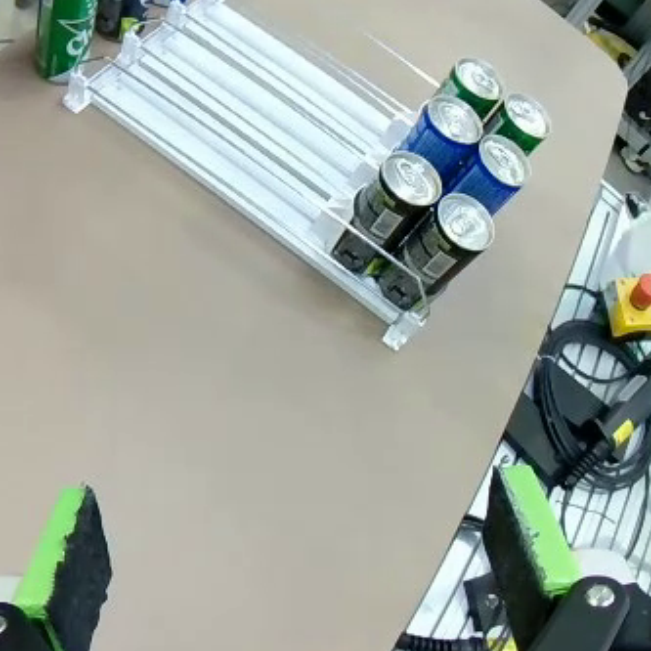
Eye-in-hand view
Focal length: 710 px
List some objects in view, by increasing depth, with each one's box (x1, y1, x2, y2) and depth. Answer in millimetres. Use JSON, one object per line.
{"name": "black soda can", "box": [330, 151, 442, 274], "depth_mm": 537}
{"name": "blue soda can", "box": [448, 135, 530, 215], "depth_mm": 549}
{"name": "blue soda can", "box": [399, 96, 483, 186], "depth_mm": 567}
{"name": "green soda can", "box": [487, 94, 551, 154], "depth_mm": 586}
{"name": "green soda can", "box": [440, 59, 502, 121], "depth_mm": 592}

